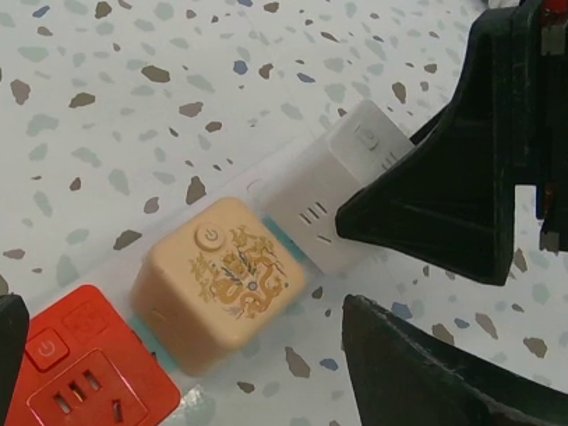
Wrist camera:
Measuring x from the photo's centre, increasing to the left, is the red cube socket's horizontal error negative or positive? Positive
If the white socket adapter stays put and the beige cube located at (218, 278) is nudged sideways toward it, is the beige cube located at (218, 278) nudged left or right? Right
Scanning the photo from its right edge to its left, does the centre come before or after the red cube socket? Before
Putting the white socket adapter and the beige cube located at (218, 278) in a lunchbox without changing their sideways order in the image, on which side does the beige cube located at (218, 278) end up: left or right? Left
